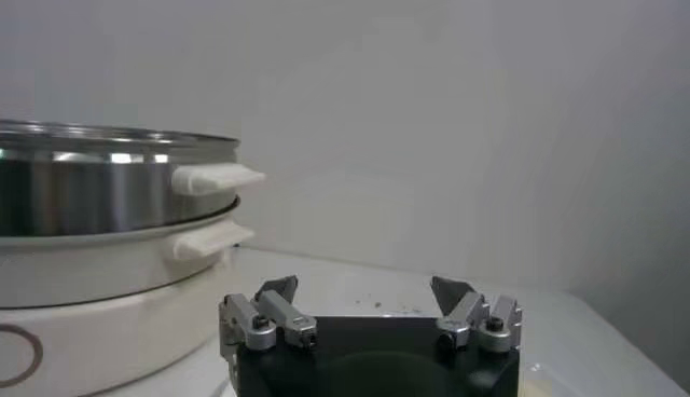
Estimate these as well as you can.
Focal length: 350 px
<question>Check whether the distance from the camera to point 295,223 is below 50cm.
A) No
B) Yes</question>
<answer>A) No</answer>
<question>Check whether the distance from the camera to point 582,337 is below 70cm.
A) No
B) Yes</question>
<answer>B) Yes</answer>
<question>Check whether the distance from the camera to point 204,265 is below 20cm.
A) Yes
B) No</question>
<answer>B) No</answer>
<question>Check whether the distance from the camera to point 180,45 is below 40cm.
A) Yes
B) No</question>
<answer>B) No</answer>
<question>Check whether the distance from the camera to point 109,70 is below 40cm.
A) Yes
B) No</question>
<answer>B) No</answer>
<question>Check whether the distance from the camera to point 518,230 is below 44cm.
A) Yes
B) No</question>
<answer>B) No</answer>
